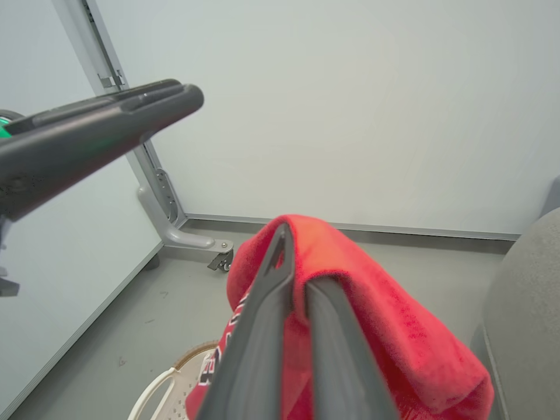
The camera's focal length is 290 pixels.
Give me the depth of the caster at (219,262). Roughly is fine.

75 centimeters

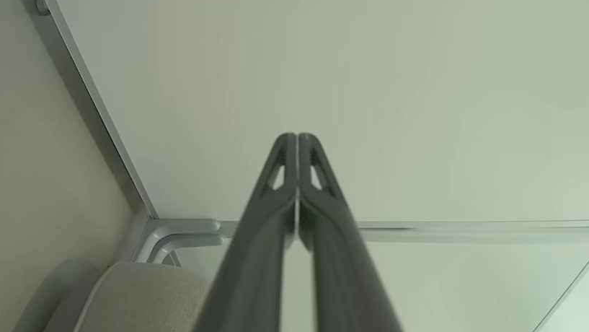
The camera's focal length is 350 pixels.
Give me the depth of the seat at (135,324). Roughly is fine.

58 centimeters

